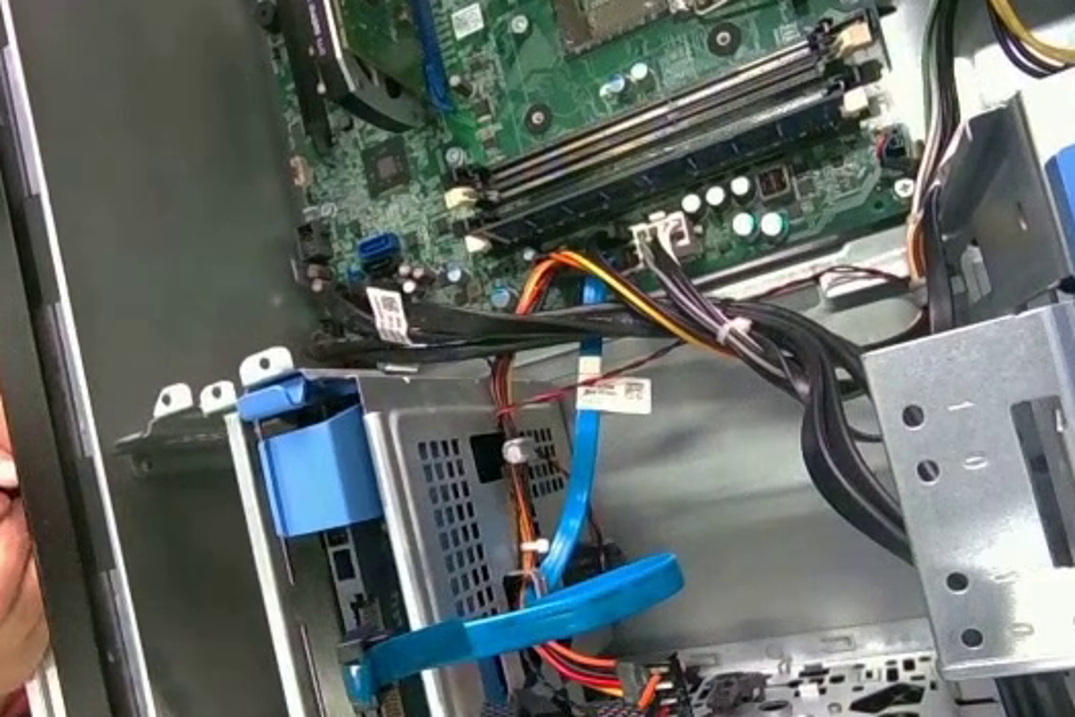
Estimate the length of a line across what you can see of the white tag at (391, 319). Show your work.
Real size ≈ 2.0 cm
Opposite edges: (382, 290), (398, 343)
Size in the image = sqrt((398 - 382)^2 + (343 - 290)^2) = 55 px
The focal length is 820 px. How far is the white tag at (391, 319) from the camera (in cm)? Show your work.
Depth = focal length * real size / size in the image = 820 * 2.0 / 55 = 29.8 cm
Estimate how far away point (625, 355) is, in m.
0.277
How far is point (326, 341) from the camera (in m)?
0.325
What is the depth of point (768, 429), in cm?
31.2
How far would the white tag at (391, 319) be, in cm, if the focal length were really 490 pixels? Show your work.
Depth = focal length * real size / size in the image = 490 * 2.0 / 55 = 17.8 cm
